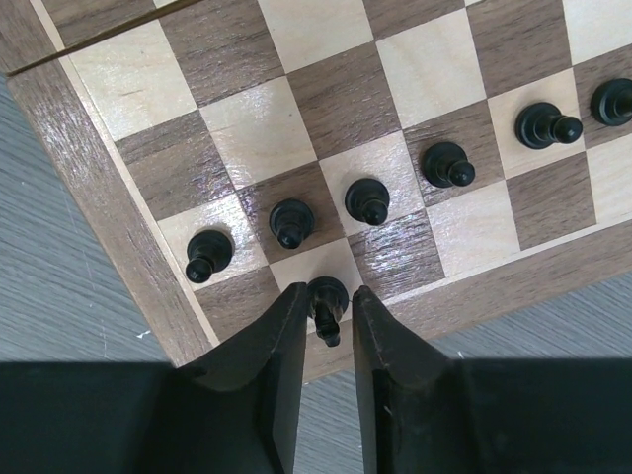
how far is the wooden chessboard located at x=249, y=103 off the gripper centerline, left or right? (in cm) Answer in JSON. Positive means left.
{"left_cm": 2.5}
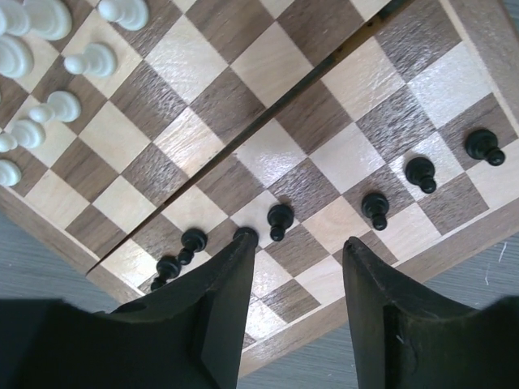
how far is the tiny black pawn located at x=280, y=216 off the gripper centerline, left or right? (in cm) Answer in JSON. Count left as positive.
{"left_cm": 1.0}
